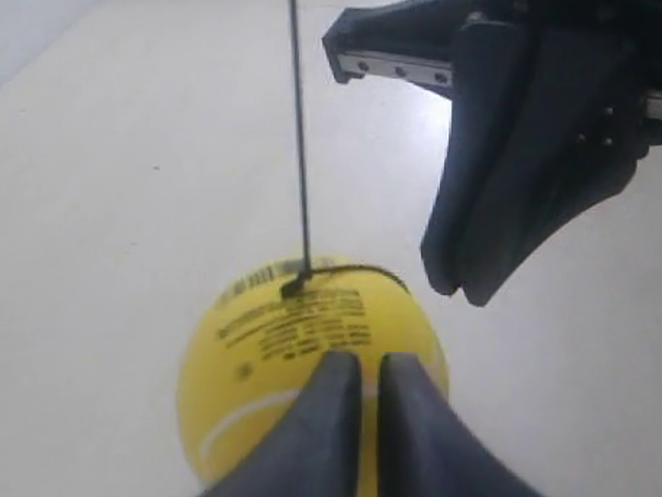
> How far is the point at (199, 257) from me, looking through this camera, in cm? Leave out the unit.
41.7
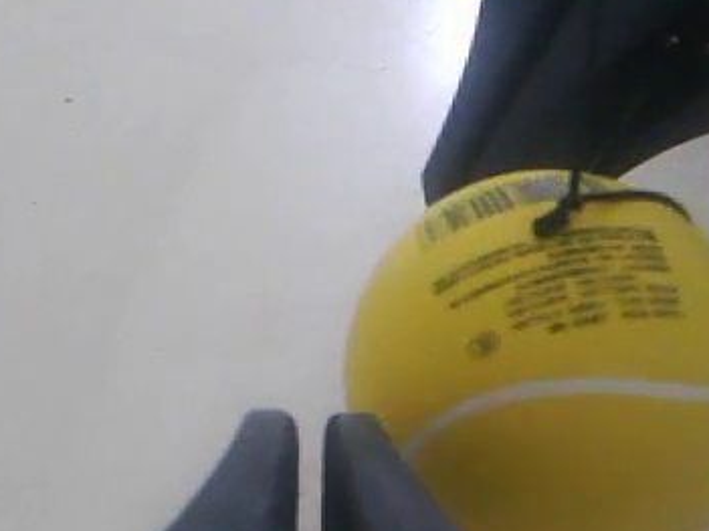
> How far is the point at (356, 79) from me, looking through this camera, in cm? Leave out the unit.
48.2
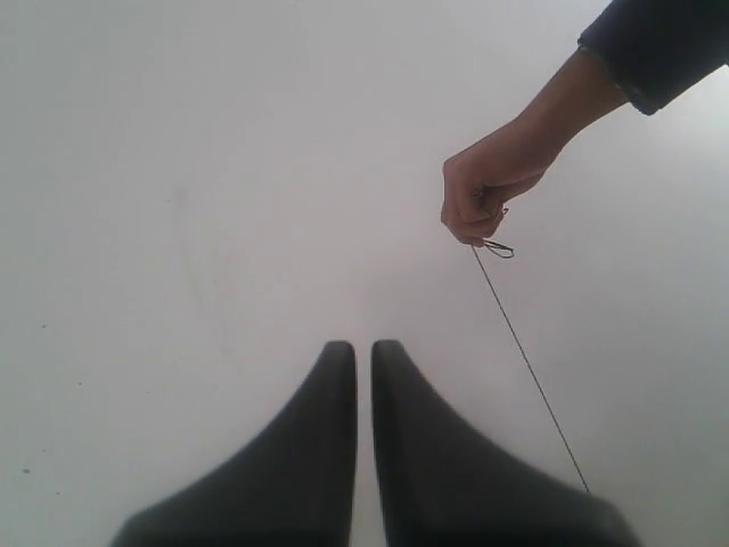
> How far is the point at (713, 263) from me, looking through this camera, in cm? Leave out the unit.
30.5
